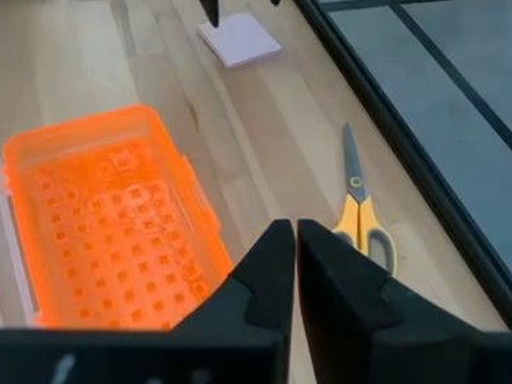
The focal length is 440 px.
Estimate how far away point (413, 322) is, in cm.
6.2
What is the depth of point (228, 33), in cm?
54.5
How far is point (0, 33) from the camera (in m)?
0.484
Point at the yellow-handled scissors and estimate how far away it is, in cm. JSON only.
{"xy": [358, 230], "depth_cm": 40.7}
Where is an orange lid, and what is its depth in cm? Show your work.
Position in the image: (125, 252)
Opposite edges: (21, 246), (207, 204)
Size in pixels = √((207 − 21)² + (246 − 204)²) = 191 px
True size ≈ 14.5 cm
Depth = focal length × true size ÷ size in pixels = 440 × 14.5 ÷ 191 = 33.4 cm
